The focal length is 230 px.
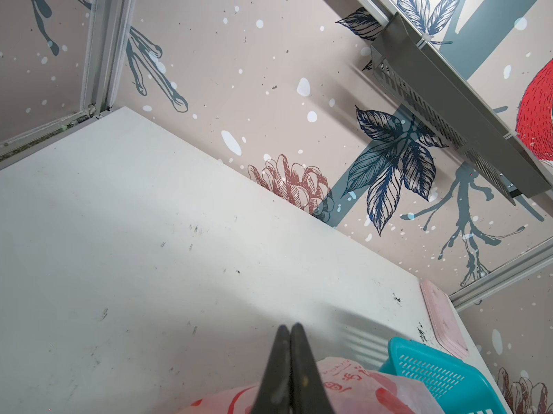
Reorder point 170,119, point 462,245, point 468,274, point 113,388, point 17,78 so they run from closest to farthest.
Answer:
point 113,388 → point 17,78 → point 170,119 → point 462,245 → point 468,274

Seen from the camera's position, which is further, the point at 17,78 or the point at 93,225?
the point at 17,78

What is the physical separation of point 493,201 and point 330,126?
50.9 cm

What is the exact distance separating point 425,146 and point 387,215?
0.671 ft

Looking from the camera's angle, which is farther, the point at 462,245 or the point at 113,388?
the point at 462,245

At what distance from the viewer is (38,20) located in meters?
0.333

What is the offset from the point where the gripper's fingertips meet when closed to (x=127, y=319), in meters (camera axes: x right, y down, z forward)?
(-0.171, 0.070, 0.179)

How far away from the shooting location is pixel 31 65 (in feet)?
1.173

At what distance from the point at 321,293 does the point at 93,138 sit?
49.0 centimetres

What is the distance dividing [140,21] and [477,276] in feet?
3.767

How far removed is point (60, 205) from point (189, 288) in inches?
7.53

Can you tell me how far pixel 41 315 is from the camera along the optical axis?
0.792 feet

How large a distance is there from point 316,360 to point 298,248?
0.209m

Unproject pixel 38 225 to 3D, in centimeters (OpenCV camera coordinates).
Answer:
(-27.7, 2.0, 28.9)

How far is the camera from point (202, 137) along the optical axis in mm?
559

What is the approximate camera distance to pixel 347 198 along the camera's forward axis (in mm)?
640

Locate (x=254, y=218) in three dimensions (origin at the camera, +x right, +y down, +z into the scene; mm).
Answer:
(-46, 22, 507)

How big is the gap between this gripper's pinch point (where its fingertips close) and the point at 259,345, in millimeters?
277

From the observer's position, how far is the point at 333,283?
511 mm

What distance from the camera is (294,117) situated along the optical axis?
0.527 m

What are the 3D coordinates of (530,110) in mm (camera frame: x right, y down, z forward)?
(564, -199, 481)

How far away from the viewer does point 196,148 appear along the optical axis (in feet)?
1.815

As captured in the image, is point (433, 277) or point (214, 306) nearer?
point (214, 306)

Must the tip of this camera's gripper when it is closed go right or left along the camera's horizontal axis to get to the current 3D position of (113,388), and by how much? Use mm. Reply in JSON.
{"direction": "left", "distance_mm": 159}

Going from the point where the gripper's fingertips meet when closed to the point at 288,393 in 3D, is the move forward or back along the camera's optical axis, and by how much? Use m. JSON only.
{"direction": "back", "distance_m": 0.029}

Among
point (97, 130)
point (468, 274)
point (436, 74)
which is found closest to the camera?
point (436, 74)

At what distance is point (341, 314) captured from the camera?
1.525 ft
